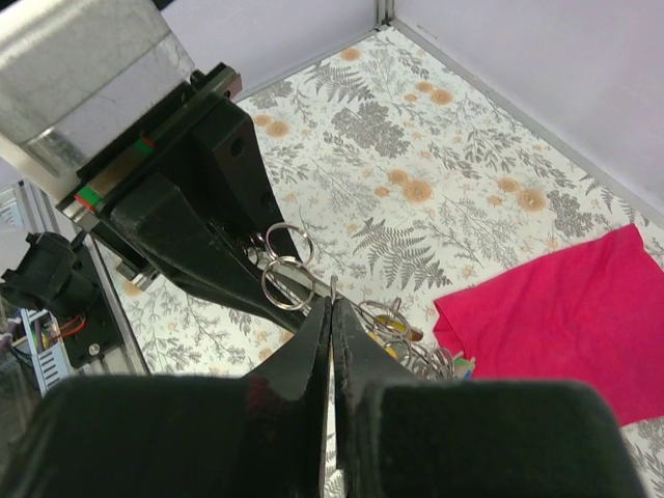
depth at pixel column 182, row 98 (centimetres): 14.5
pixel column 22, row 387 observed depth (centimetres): 54.6
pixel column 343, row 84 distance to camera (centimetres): 77.6
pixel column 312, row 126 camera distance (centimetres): 72.9
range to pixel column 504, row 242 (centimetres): 58.5
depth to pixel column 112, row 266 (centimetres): 62.0
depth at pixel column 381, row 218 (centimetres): 62.3
